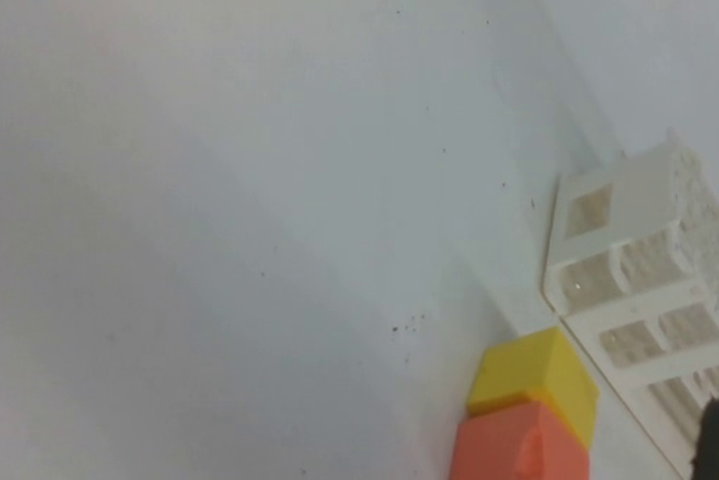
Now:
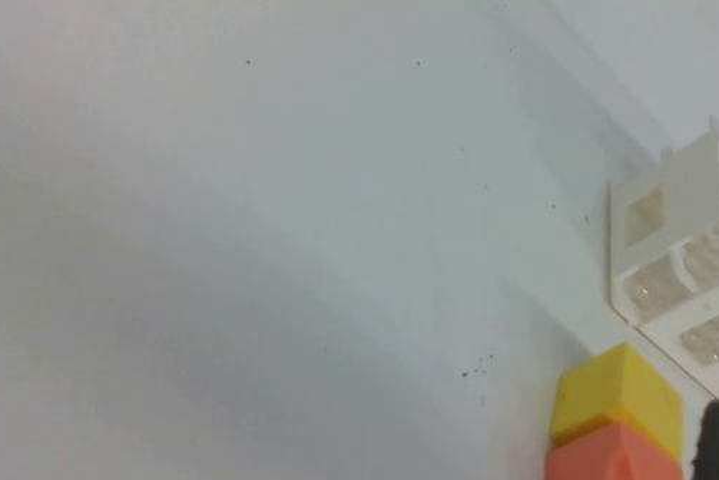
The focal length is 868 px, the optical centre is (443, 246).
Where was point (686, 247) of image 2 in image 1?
[625, 248]
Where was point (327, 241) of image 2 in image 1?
[280, 169]
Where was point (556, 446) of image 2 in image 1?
[470, 416]
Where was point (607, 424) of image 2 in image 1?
[526, 403]
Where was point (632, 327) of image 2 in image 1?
[557, 317]
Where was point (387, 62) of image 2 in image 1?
[366, 5]
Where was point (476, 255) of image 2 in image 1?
[423, 216]
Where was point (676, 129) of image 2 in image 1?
[627, 138]
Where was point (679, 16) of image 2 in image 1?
[652, 27]
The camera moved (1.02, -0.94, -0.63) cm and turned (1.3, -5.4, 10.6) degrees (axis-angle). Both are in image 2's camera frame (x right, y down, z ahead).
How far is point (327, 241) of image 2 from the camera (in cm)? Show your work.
In image 1: (280, 169)
Lens distortion: small
Without the rotation = (280, 169) rotated by (-1.3, 5.4, -10.6) degrees = (354, 213)
Disparity in y = 213 - 241 = -28 px
Pixels from centre = 213 - 246 = -33 px
Depth = (focal length * move down - pixels from centre * move ahead) / disparity = (868 * (-0.94) - (-33) * (-0.63)) / (-28) = (-815.92 - 20.79) / (-28) = -836.71 / (-28) = 29.9 cm
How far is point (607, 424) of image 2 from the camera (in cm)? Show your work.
In image 1: (526, 403)
Lens distortion: small
Without the rotation = (526, 403) rotated by (-1.3, 5.4, -10.6) degrees = (640, 400)
Disparity in x = 640 - 607 = 33 px
Pixels from centre = 640 - 443 = 197 px
Depth = (focal length * move right - pixels from centre * move ahead) / disparity = (868 * 1.02 - 197 * (-0.63)) / 33 = (885.36 - (-124.11)) / 33 = 1009.47 / 33 = 30.6 cm
